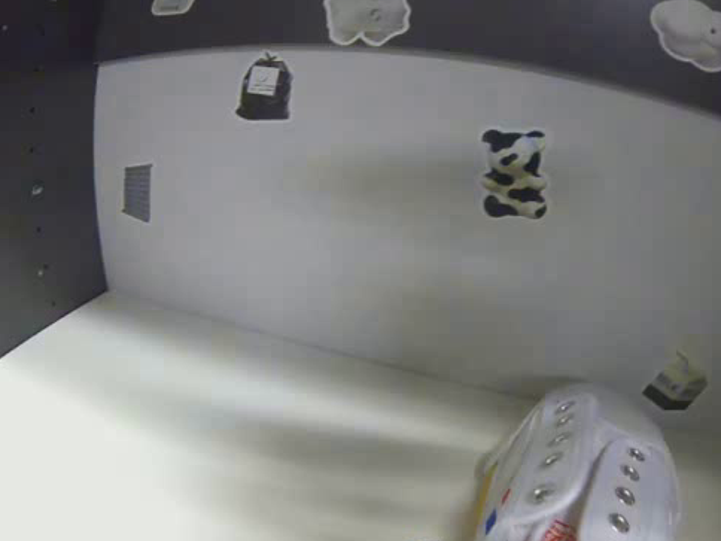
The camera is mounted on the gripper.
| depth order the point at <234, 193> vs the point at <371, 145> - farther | the point at <234, 193> |
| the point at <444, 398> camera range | 0.26 m |
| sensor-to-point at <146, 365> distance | 0.27 m |
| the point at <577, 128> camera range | 0.21 m |
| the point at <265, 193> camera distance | 0.28 m |
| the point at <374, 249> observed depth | 0.27 m |
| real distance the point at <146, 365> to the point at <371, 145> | 0.20 m |
